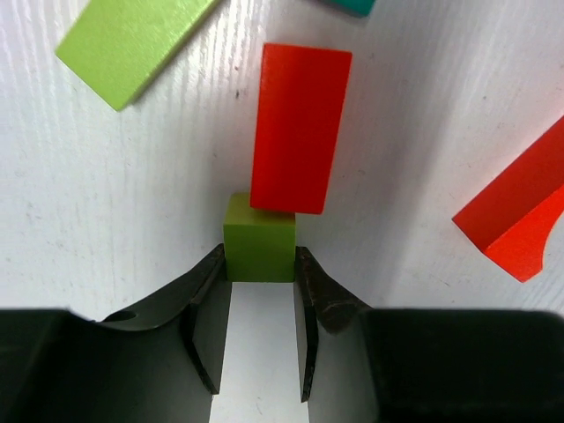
(1) What's the distance from my viewpoint to the red arch seen at [516, 220] (mm)? A rough figure will do.
Solution: 115
(2) Depth ordering question: the red bar seen at [300, 127] in front of the small green cube seen at [257, 242] relative to the camera?
Solution: yes
(3) Judging by depth only, is the spot at pixel [44, 134] nearer to the viewer than the green bar seen at [133, 43]?
Solution: no
(4) Find the distance between the red arch seen at [516, 220] and the small green cube seen at [257, 242]. [mm] A rough figure will do.
Solution: 88
(5) Give me the direct distance from the spot at pixel [463, 18] to the green bar seen at [133, 43]. [mm] A rough figure will do.
Solution: 103
(6) Is the spot at pixel [463, 18] less than 200 millimetres from the camera?
Solution: yes
